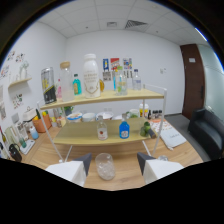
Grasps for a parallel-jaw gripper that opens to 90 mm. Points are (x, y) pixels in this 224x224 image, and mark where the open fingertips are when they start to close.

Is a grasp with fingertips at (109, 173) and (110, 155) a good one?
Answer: No

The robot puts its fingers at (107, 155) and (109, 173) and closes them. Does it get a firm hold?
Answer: No

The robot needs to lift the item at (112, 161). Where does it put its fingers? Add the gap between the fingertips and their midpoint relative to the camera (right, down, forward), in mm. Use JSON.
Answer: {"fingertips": [[93, 165], [115, 161]], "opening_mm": 83, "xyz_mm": [-28, 189, 280]}

